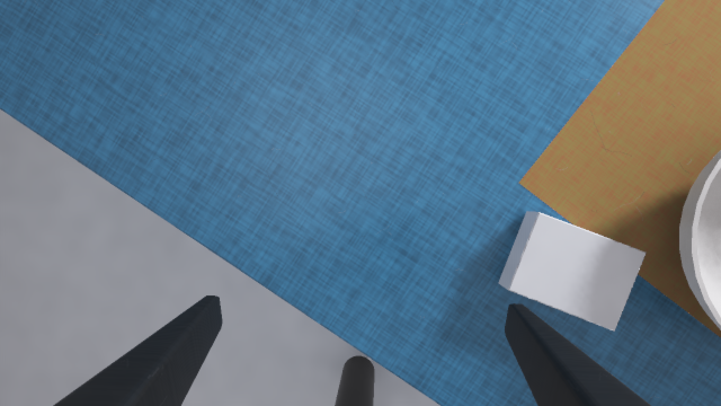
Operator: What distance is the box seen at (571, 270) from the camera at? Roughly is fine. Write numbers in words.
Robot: twenty-five centimetres
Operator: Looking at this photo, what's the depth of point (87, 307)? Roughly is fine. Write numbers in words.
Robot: one hundred ten centimetres
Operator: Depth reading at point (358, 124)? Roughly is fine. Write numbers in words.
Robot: twenty-eight centimetres
